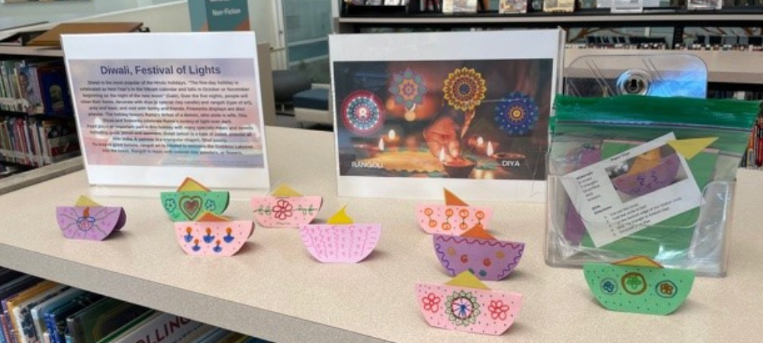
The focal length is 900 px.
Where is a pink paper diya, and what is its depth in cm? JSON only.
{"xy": [468, 306], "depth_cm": 95.3}
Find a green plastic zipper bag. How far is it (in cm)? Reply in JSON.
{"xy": [645, 179], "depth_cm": 102.8}
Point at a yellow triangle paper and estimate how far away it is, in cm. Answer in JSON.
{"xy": [639, 262], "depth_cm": 96.2}
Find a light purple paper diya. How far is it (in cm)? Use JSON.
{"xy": [478, 254], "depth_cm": 104.4}
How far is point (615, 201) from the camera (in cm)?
104.2
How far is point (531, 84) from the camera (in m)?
1.228
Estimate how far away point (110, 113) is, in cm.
137.8
